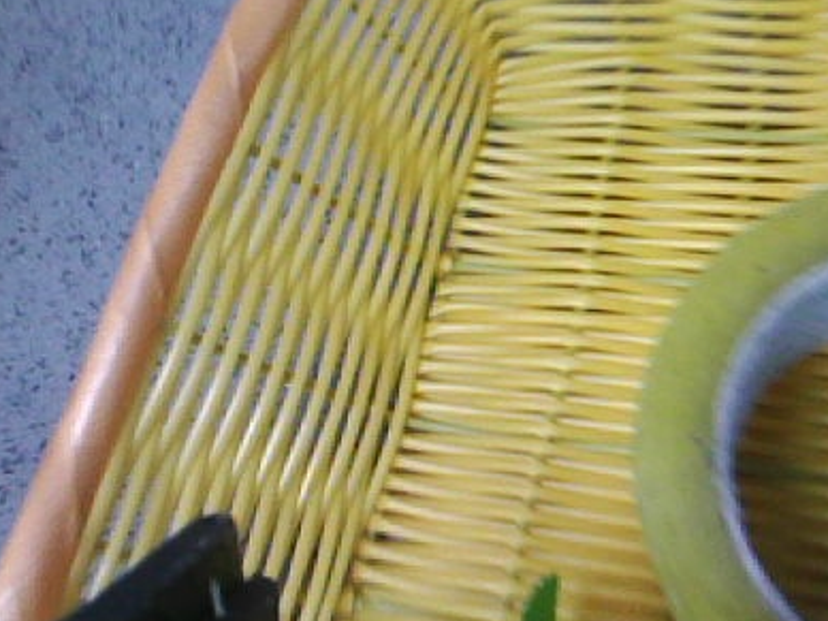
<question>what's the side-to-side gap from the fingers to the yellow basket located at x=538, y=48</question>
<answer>Left 1.2 centimetres</answer>
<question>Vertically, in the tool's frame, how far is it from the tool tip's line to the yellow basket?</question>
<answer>Up 3.3 centimetres</answer>
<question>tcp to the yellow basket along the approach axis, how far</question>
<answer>Around 19.5 centimetres</answer>
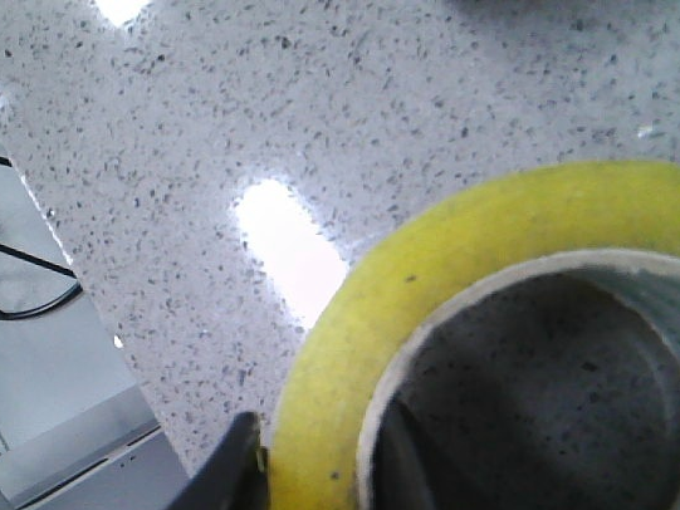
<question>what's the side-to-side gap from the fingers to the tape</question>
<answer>Right 4.5 centimetres</answer>
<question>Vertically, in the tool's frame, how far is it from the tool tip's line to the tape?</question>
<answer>Up 4.7 centimetres</answer>
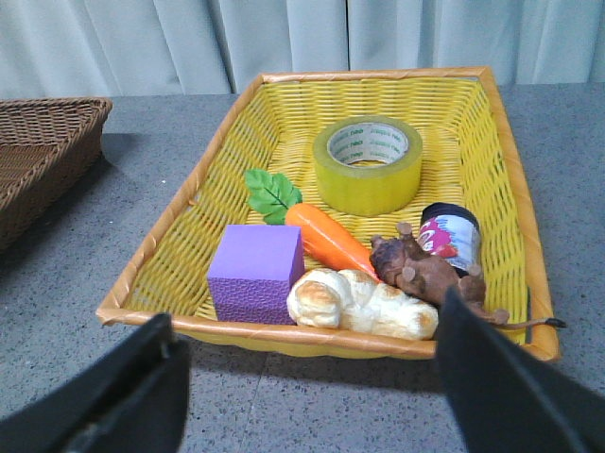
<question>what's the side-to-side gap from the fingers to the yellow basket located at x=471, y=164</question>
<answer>Right 17.1 centimetres</answer>
